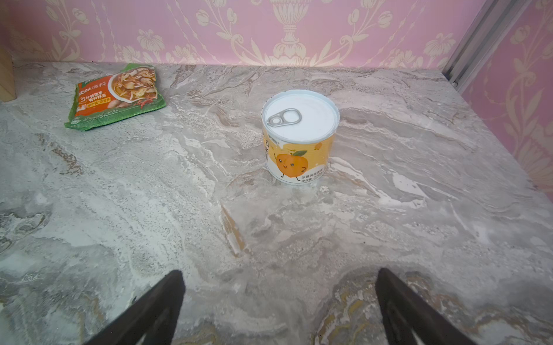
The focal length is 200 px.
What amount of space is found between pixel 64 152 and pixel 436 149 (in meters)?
0.467

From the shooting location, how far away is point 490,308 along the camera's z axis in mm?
149

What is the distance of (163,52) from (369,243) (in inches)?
19.17

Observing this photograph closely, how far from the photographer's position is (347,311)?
0.490ft

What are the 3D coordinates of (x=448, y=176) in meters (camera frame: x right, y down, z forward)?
(0.192, 0.004, 0.219)

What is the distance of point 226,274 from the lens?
165 millimetres

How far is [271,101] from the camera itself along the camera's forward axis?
0.200 m

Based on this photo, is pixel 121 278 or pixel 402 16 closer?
pixel 121 278

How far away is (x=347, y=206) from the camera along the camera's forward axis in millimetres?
199

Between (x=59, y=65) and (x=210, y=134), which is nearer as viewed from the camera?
(x=210, y=134)

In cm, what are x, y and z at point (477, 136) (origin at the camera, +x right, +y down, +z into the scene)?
(26.3, -4.5, 25.5)

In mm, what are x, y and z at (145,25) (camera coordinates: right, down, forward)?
(-248, -261, 368)

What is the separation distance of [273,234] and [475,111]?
42.6 cm

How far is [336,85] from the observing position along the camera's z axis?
32.9cm

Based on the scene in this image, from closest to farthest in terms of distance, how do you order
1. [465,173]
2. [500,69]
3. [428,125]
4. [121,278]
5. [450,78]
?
[121,278]
[465,173]
[428,125]
[500,69]
[450,78]

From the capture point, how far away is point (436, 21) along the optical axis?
1.074ft

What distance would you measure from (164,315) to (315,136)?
5.80 inches

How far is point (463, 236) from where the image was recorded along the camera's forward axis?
18.0cm

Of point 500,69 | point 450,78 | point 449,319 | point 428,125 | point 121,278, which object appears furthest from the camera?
point 450,78

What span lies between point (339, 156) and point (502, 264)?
0.163m

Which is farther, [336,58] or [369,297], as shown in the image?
[336,58]

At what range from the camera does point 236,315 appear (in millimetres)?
149

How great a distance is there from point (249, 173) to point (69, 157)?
0.226m
